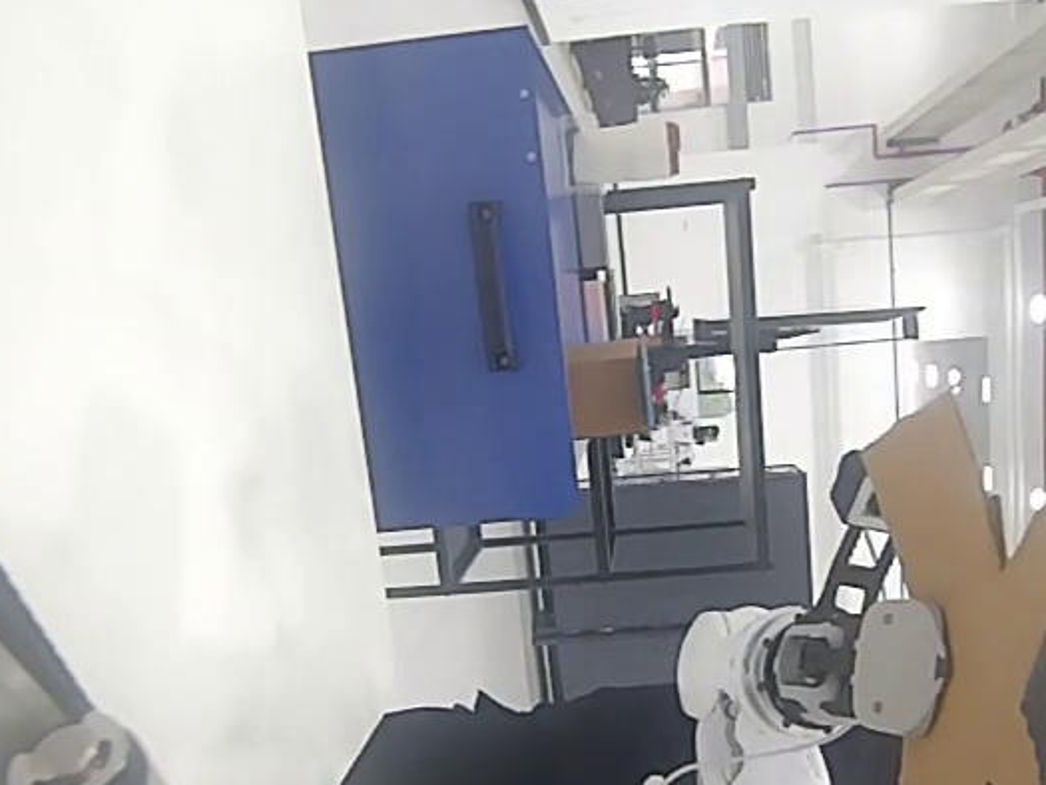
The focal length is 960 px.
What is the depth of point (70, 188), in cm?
38.4
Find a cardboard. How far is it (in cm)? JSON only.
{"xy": [971, 776], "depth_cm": 36.4}
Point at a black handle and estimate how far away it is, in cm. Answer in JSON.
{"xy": [483, 214], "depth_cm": 76.4}
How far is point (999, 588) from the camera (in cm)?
37.3
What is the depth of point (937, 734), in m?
0.391
